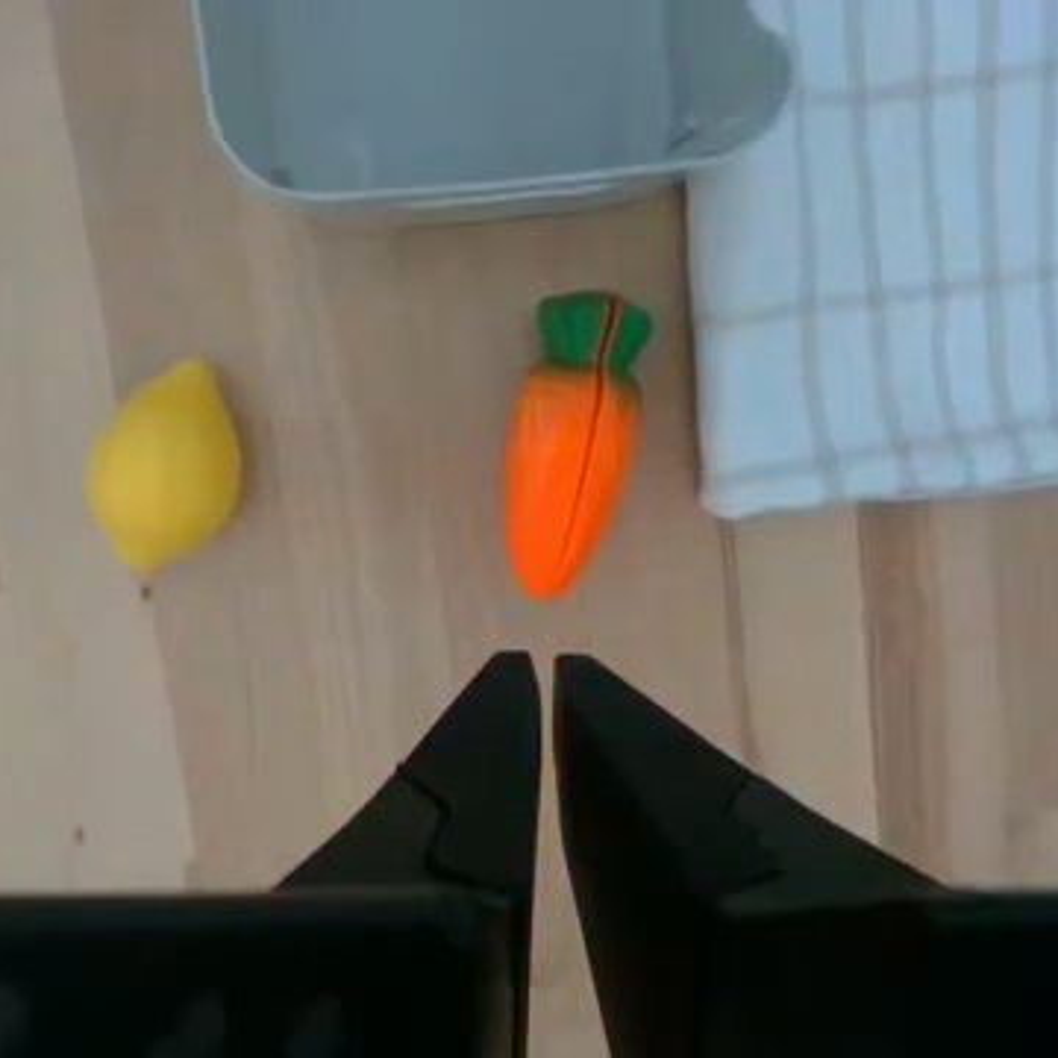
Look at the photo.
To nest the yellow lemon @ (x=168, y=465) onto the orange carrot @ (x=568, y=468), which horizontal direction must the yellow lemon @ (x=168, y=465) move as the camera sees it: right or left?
Right.
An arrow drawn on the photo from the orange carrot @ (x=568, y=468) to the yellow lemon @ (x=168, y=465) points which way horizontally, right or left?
Left.
